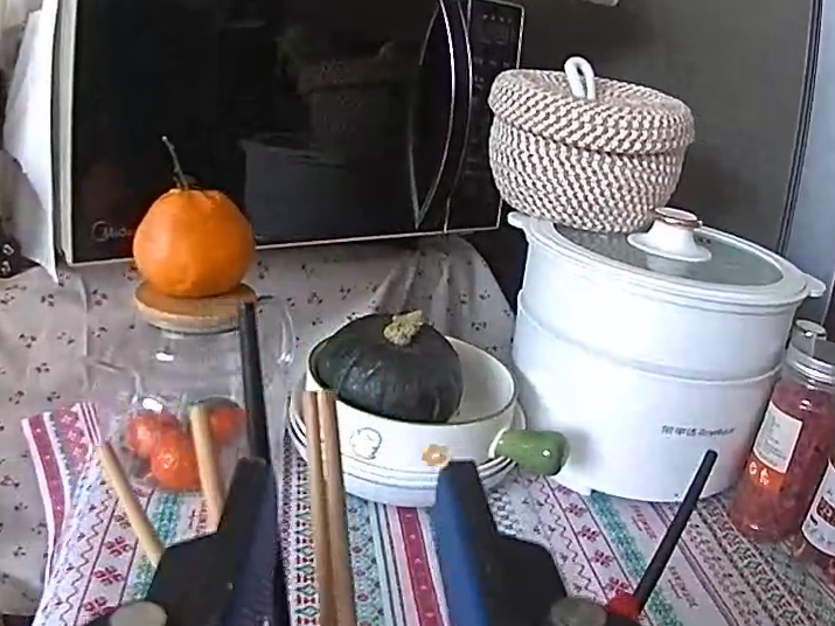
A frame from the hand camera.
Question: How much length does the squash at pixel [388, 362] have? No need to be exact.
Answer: That's around 4 inches.

